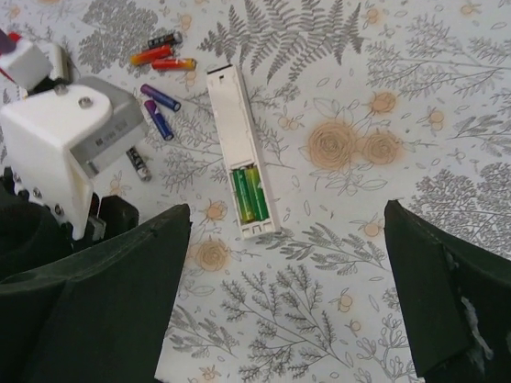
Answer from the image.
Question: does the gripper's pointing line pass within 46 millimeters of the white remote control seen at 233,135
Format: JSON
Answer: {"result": false}

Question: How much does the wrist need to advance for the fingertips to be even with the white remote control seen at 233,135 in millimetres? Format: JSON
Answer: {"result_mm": 134}

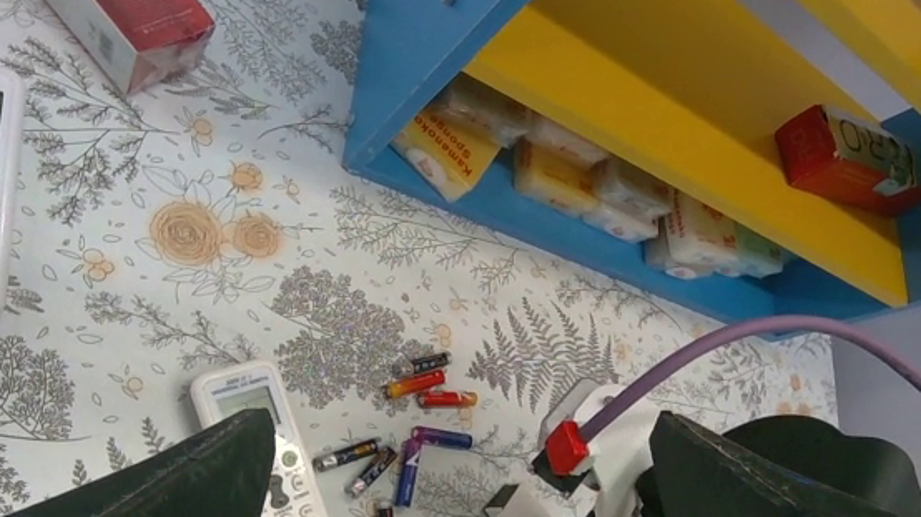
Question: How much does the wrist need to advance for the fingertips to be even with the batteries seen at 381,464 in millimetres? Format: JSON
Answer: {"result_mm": 122}

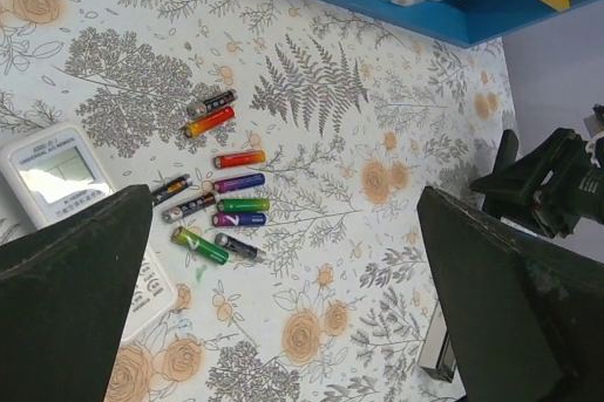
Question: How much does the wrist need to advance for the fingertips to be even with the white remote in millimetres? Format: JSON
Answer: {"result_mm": 66}

